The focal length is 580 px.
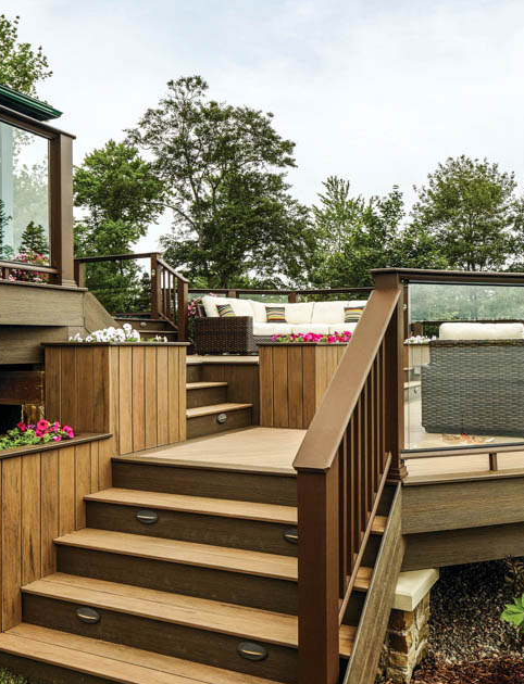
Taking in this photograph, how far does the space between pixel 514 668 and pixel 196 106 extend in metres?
21.2

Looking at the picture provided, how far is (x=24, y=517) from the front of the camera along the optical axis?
283cm

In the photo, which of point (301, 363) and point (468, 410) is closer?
point (468, 410)

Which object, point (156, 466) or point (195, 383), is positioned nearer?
point (156, 466)

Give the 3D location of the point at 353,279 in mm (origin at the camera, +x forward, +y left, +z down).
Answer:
(17286, -2725, -1850)

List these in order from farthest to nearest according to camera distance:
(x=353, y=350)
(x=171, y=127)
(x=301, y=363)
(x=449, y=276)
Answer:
(x=171, y=127), (x=301, y=363), (x=449, y=276), (x=353, y=350)

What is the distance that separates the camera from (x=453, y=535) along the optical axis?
2.96 meters

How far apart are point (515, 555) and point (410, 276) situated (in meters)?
1.62

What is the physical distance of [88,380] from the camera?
139 inches

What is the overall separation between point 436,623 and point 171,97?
21142mm

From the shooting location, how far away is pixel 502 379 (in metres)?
3.04

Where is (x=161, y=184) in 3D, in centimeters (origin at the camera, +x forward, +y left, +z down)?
(2036, 349, -549)

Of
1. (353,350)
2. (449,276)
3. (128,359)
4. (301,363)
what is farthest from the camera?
(301,363)

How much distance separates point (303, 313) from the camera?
8.86 meters

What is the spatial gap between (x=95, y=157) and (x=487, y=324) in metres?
18.8

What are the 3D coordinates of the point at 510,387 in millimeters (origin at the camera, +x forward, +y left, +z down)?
(3051, -1307, 238)

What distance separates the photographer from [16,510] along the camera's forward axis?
2.79 metres

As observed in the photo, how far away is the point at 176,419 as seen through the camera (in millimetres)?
4073

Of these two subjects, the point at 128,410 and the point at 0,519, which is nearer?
the point at 0,519

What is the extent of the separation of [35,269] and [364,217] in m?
14.0

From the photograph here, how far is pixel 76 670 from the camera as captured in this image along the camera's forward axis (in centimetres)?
234

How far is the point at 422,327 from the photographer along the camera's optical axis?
112 inches

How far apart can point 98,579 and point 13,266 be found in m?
1.89
